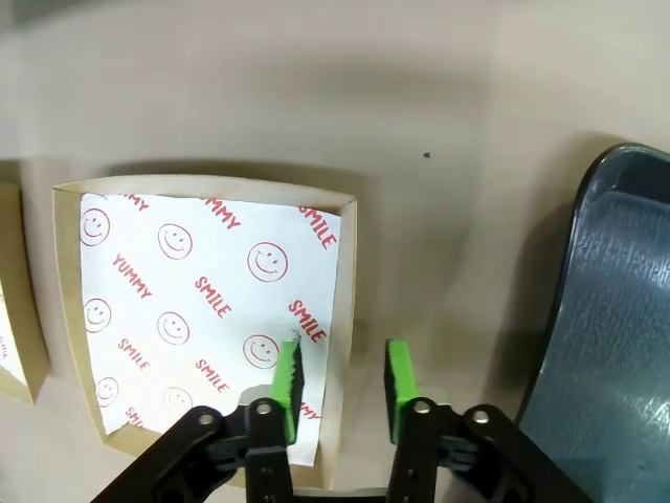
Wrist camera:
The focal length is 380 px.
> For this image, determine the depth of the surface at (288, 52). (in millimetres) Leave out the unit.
138
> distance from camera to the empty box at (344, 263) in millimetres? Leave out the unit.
152
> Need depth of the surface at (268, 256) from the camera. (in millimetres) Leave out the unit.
158
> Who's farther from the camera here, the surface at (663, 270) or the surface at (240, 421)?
surface at (663, 270)
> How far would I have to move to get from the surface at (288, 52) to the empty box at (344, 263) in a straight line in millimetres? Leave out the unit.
90
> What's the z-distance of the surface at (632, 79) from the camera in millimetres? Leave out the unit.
123
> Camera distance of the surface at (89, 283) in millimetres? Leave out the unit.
160
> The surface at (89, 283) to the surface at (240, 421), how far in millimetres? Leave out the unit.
118
